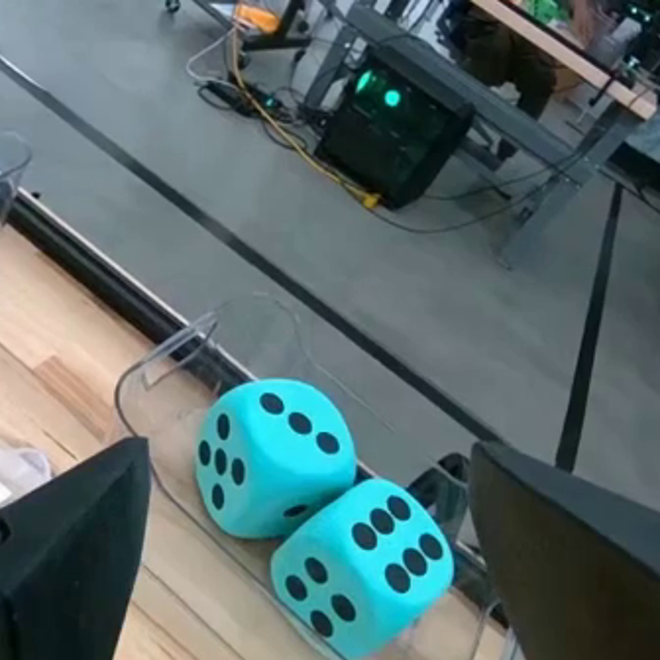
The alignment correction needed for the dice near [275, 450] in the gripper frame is 0.2 in right and 5.3 in down.
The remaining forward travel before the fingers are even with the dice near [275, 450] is 9.6 in.
